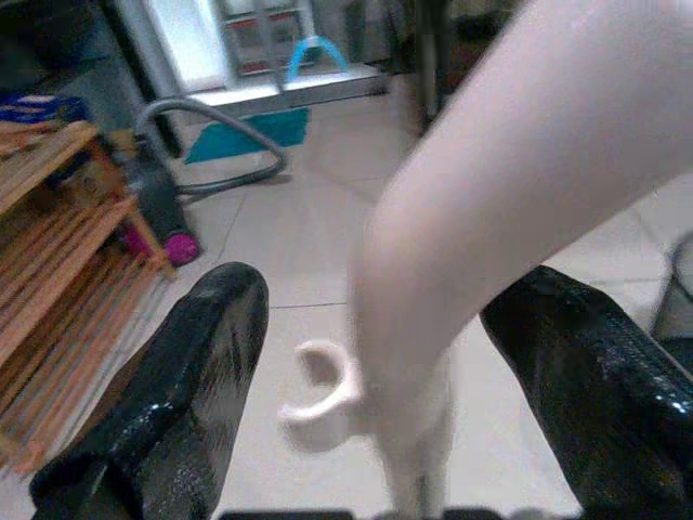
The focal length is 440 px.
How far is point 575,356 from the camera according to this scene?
6.8 cm

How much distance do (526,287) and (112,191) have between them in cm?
107.0

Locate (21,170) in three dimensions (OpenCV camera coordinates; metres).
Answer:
(-0.592, -0.160, 0.798)

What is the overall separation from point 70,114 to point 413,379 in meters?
1.253

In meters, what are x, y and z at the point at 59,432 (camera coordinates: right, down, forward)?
(-0.543, 0.329, 0.831)

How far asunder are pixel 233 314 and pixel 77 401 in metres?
0.989

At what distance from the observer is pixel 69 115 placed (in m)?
1.059

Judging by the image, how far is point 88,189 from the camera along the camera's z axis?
1.071 meters

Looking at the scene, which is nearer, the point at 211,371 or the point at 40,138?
the point at 211,371

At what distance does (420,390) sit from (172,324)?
0.160ft

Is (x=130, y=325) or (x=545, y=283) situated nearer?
(x=545, y=283)

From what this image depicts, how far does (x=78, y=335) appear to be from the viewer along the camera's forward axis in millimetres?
980

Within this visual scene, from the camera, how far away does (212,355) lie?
0.066 meters

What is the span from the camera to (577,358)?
0.067 metres

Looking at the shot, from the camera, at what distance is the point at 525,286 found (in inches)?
3.15

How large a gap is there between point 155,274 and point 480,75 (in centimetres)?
121.8

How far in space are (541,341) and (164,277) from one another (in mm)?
1188

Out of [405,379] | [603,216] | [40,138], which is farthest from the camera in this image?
[40,138]

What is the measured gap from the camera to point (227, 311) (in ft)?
0.245

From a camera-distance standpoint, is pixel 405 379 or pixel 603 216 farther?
pixel 405 379

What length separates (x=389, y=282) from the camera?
6.8 centimetres

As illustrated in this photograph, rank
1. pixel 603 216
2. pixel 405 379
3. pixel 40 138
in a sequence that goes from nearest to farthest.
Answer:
pixel 603 216 < pixel 405 379 < pixel 40 138

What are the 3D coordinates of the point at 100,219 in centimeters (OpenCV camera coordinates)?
(-54.6, -8.6, 97.2)
